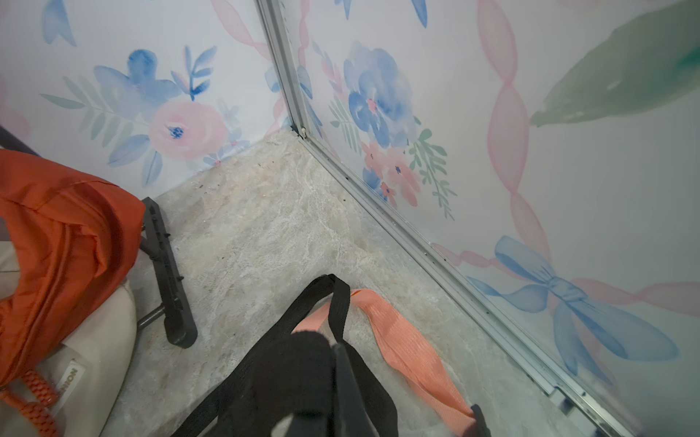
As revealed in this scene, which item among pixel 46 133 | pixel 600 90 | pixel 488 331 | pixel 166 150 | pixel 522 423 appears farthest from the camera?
pixel 166 150

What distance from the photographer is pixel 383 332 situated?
12.30 inches

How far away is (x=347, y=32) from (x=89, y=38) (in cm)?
38.9

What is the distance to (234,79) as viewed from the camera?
1.667 feet

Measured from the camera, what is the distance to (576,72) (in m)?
0.159

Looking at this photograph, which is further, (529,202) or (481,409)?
(481,409)

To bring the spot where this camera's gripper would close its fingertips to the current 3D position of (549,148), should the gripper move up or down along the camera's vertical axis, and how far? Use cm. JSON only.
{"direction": "up", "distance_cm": 10.3}

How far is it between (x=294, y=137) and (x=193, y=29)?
0.254 m

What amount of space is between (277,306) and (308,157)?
306mm

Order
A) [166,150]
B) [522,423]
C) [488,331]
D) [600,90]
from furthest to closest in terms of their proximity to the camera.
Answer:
[166,150] → [488,331] → [522,423] → [600,90]

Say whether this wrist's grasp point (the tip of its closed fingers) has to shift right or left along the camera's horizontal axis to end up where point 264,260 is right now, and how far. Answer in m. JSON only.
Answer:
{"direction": "left", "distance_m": 0.117}

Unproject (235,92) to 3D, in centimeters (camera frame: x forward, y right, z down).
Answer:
(52.5, -21.2, -25.2)

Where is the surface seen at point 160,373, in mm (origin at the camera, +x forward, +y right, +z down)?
(332, -235, 196)

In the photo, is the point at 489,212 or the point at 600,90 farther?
the point at 489,212

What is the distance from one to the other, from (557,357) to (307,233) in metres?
0.376

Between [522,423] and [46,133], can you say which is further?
[46,133]

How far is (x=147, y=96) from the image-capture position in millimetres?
446

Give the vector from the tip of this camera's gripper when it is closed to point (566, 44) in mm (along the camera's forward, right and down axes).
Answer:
(60, 147, -154)

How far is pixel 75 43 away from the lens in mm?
363

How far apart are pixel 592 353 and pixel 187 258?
22.23 inches

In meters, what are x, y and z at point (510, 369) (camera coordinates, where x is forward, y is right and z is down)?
(0.284, 0.205, 0.163)

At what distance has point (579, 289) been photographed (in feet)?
0.770

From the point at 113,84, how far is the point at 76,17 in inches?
3.36

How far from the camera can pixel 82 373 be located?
0.310m

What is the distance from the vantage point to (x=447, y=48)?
8.80 inches

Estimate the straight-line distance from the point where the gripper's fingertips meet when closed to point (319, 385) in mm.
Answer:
21

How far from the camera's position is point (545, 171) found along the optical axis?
0.205 meters
